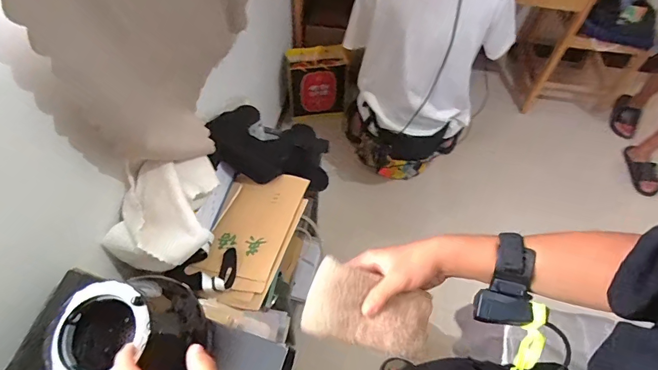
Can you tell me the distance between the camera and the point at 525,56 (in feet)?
5.759

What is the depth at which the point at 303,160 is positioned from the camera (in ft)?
3.163

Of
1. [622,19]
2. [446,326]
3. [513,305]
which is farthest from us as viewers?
[622,19]

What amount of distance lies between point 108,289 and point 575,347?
0.960 m

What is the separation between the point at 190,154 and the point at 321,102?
1038 millimetres

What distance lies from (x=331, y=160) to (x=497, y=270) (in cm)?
126.1

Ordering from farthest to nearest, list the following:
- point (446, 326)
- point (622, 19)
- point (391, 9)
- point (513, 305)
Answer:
1. point (622, 19)
2. point (446, 326)
3. point (391, 9)
4. point (513, 305)

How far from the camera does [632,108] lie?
1688 mm

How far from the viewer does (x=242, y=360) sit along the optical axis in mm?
481

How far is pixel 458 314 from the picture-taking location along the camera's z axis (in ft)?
4.037

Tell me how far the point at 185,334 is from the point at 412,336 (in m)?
0.269

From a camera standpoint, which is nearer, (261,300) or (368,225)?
(261,300)

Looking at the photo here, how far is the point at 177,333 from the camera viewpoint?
0.476 metres

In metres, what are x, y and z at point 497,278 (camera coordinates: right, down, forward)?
(0.182, 0.100, 0.427)

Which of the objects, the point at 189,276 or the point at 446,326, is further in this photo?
the point at 446,326

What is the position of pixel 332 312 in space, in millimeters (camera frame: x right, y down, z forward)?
(4, 135, 419)

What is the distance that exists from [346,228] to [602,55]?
1.328m

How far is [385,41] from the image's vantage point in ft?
3.811

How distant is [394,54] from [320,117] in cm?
62.3

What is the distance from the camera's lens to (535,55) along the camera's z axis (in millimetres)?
1751

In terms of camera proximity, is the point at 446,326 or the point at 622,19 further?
the point at 622,19

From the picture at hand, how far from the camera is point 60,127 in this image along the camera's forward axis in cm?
55.0

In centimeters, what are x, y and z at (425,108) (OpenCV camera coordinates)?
(30.3, -24.0, 125.1)
